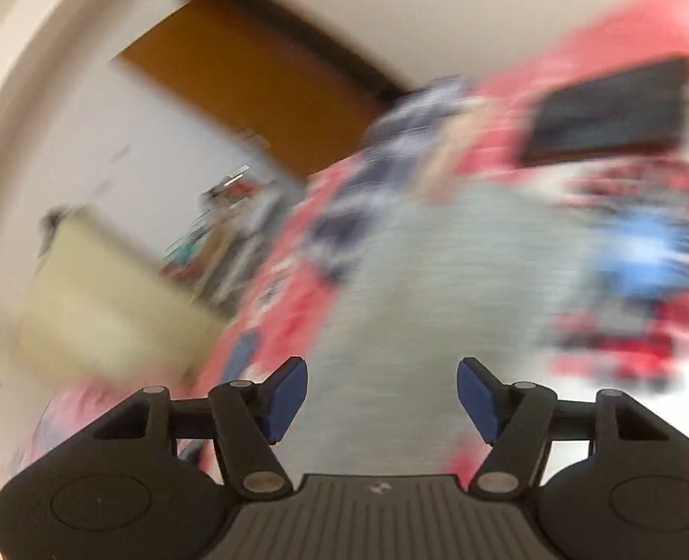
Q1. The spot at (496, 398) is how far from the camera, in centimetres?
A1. Depth: 9.6 cm.

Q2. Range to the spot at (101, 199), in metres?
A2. Roughly 2.345 m.

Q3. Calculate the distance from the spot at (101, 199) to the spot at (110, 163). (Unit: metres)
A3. Around 0.263 m.

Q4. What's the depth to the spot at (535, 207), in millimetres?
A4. I'd estimate 250 mm.

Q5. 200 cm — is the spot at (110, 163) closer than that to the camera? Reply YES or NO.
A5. NO.

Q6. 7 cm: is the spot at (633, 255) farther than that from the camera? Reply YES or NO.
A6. YES.

